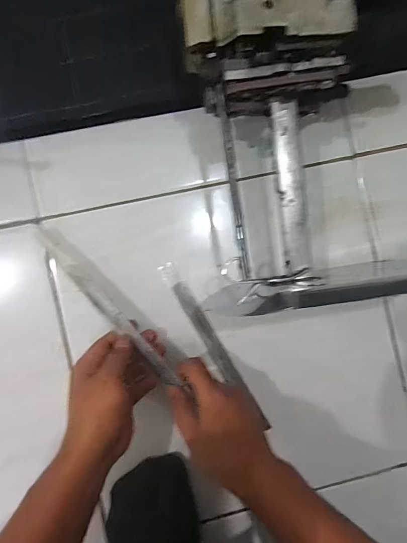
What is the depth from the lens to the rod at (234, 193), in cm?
33.4
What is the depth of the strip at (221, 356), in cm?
43.6
